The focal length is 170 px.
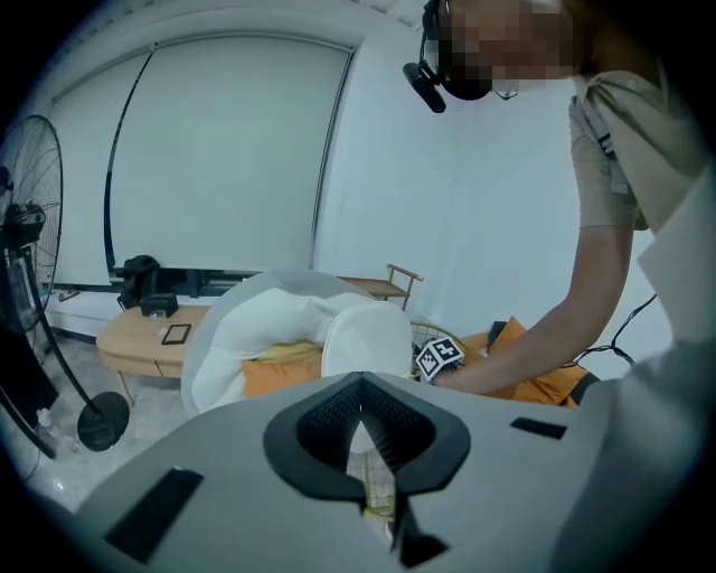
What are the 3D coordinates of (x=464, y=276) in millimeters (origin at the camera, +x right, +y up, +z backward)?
(875, 84, -1249)

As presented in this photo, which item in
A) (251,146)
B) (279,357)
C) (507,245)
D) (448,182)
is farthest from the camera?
(448,182)

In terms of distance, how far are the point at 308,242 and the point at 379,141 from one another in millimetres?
845

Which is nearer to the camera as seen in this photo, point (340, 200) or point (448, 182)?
point (340, 200)

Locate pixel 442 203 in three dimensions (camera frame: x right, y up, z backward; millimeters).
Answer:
(703, 704, -1237)

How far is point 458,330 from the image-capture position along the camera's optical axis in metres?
1.296

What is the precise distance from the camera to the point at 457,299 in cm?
131.3

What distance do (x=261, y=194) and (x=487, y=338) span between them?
5.616ft

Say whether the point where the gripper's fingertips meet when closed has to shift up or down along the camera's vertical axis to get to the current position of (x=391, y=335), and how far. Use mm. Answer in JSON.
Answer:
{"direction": "down", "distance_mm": 84}

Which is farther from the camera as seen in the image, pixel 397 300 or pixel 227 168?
pixel 397 300

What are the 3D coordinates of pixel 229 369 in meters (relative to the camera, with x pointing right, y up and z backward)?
(-0.373, -0.241, -0.390)

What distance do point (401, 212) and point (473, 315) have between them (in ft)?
3.211

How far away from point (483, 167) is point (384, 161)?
0.849 meters

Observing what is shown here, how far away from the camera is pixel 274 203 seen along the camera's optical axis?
0.976 meters

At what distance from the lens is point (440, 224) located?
1.305 meters

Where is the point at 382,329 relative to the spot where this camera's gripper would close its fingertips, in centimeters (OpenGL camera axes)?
(5.7, -6.4, -34.2)

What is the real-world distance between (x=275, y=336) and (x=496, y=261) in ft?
4.602

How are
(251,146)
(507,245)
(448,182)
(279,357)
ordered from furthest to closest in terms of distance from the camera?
1. (448,182)
2. (507,245)
3. (251,146)
4. (279,357)

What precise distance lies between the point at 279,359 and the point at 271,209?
3.137 feet

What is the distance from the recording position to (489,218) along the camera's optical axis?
1032 mm

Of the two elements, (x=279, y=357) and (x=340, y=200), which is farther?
(x=340, y=200)

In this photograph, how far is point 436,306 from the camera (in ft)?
4.905

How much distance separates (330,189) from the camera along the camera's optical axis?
91.1 cm

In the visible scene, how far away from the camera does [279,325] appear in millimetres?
446

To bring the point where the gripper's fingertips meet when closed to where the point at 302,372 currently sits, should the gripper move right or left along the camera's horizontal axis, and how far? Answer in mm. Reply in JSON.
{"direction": "left", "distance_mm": 179}

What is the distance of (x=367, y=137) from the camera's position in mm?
854

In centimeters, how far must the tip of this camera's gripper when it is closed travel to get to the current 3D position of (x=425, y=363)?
32.6
